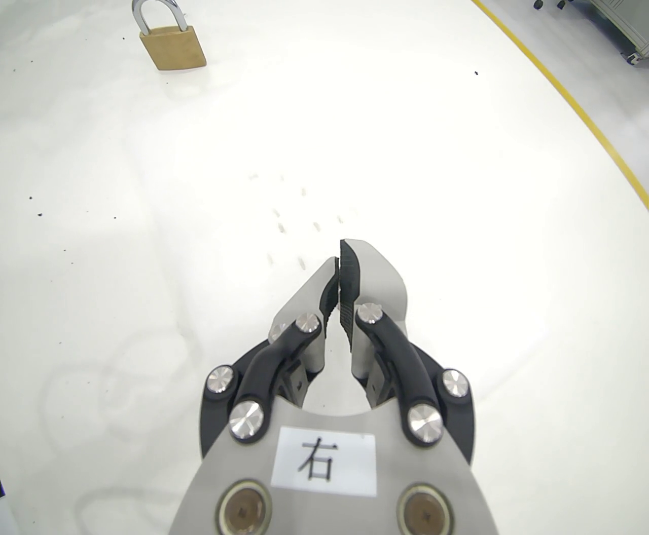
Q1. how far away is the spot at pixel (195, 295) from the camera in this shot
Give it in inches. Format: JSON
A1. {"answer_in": 6.3}

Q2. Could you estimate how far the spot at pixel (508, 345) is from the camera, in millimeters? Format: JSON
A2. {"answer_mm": 168}

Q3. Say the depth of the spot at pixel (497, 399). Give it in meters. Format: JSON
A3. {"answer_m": 0.158}

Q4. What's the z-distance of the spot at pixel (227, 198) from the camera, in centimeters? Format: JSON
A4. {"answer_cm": 18.2}

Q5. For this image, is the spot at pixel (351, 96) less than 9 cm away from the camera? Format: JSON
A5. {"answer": false}

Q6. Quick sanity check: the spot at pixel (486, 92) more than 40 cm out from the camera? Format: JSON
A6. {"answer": false}

